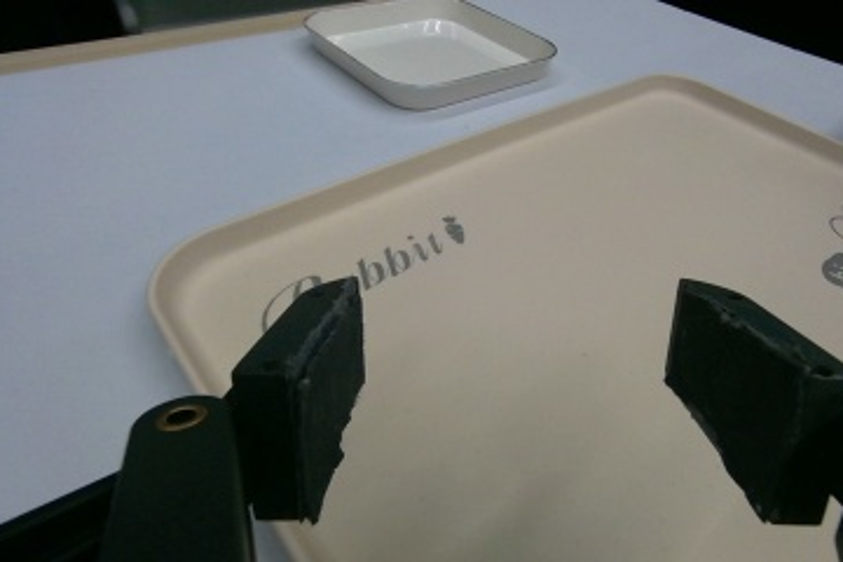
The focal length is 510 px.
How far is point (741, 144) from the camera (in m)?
0.343
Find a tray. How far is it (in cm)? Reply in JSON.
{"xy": [434, 52], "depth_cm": 41.3}
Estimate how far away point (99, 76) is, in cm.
33.4
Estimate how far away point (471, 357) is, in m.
0.198
